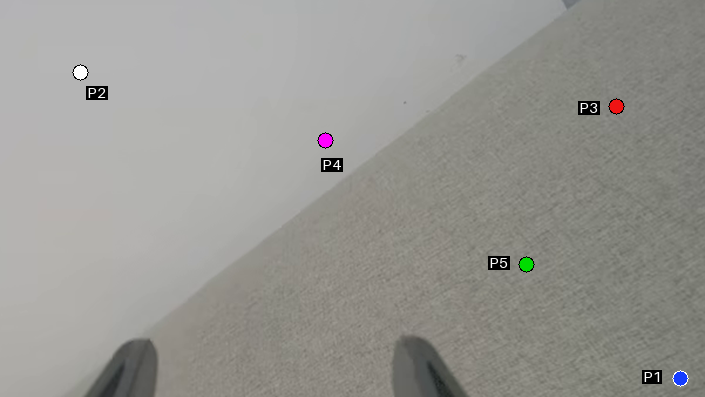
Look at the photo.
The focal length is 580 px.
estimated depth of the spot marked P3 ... 32 cm
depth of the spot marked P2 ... 54 cm
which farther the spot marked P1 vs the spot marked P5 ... the spot marked P5
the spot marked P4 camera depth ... 62 cm
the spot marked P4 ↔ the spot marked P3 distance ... 34 cm
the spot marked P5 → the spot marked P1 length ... 8 cm
